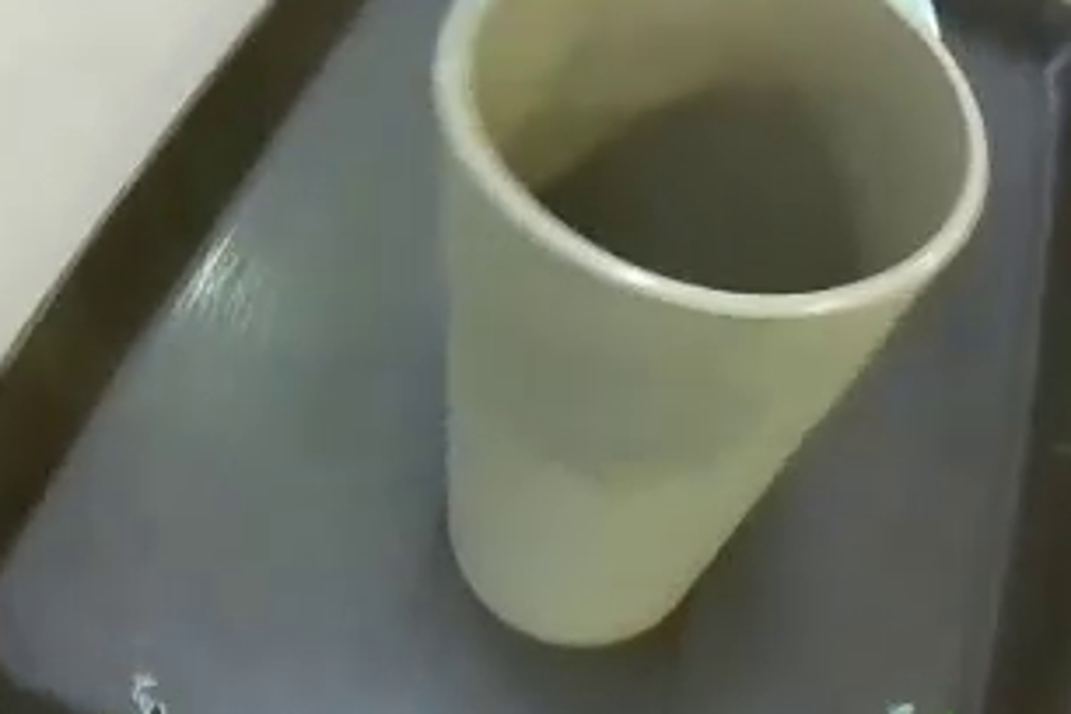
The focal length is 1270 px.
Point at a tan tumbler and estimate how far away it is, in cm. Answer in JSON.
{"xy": [715, 159], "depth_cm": 25.5}
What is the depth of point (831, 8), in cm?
21.5
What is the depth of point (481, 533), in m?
0.282
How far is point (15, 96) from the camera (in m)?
0.400
